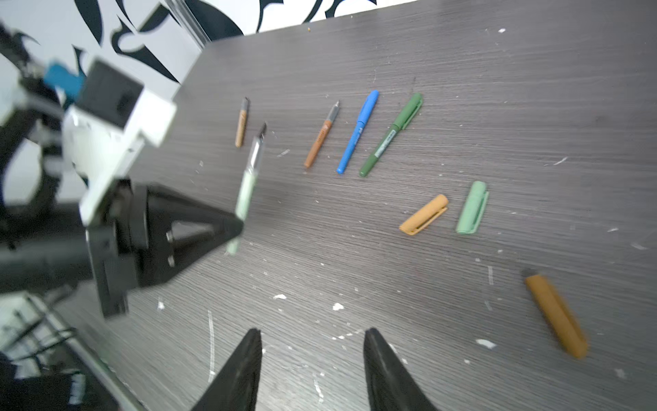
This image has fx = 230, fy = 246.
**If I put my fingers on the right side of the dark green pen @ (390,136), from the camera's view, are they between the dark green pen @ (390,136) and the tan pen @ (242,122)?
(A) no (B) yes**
A

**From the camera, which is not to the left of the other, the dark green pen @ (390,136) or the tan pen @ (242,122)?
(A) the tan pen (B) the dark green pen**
B

